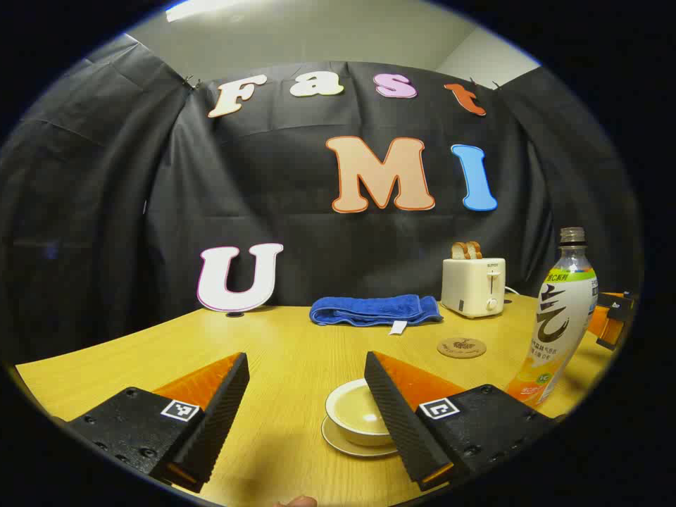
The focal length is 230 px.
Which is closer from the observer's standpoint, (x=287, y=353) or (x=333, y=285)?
(x=287, y=353)

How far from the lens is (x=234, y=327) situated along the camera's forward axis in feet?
1.623

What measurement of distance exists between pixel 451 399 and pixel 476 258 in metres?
0.677

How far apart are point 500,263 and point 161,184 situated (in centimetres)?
134.2

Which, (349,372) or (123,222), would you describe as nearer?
(349,372)

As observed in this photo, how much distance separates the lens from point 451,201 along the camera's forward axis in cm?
79.6

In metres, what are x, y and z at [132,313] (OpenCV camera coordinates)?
(-0.810, 0.276, 0.593)

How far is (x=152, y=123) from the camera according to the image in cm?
64.0

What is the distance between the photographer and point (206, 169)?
32.59 inches

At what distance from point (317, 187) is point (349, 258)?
0.323m

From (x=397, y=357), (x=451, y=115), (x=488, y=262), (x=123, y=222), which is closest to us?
(x=397, y=357)

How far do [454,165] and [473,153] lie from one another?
14.9 centimetres

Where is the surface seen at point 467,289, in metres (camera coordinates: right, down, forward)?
(0.369, 0.111, 0.557)

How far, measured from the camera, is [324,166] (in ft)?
2.623

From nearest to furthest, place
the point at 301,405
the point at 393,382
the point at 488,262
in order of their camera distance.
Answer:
1. the point at 393,382
2. the point at 301,405
3. the point at 488,262

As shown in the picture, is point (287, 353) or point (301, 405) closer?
point (301, 405)

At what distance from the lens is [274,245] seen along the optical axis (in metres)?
0.843

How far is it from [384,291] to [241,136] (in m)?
0.973

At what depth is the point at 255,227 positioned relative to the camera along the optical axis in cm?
84.4

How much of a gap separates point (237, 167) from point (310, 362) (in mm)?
892

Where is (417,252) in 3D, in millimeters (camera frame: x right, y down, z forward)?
(303, -6, 816)

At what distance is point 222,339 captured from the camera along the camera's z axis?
1.319 feet

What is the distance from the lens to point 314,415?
190 mm
